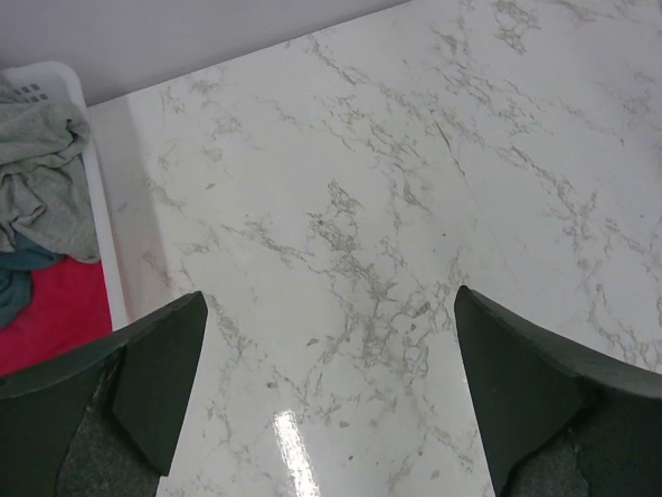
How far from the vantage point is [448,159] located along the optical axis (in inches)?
21.30

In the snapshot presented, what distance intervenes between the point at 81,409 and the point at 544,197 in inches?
21.42

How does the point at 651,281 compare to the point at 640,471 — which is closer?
the point at 640,471

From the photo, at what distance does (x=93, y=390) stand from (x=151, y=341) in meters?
0.026

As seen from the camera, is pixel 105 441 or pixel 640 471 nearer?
pixel 640 471

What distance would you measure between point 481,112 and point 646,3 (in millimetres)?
294

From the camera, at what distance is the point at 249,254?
517 millimetres

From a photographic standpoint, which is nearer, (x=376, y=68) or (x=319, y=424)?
(x=319, y=424)

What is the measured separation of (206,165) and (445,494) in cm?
46.0

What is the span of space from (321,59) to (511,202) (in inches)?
12.23

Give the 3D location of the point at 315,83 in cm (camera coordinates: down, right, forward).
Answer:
(-21.9, -2.0, 57.9)

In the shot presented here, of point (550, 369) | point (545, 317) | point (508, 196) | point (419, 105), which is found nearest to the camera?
point (550, 369)

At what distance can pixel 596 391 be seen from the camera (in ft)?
0.231

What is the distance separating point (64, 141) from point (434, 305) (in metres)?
0.420

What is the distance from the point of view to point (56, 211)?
418 millimetres

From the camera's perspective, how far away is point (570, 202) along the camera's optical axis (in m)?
0.519

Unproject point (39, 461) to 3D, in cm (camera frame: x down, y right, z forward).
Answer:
(3.3, -4.5, 6.7)

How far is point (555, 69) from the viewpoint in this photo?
571mm

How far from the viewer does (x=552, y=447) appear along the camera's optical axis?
84mm

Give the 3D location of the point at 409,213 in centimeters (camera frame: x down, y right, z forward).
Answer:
(-4.2, 9.4, 52.4)

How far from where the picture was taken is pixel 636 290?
487mm

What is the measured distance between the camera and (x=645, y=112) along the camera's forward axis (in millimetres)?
548

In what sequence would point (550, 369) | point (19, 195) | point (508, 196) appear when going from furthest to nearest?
point (508, 196) > point (19, 195) > point (550, 369)
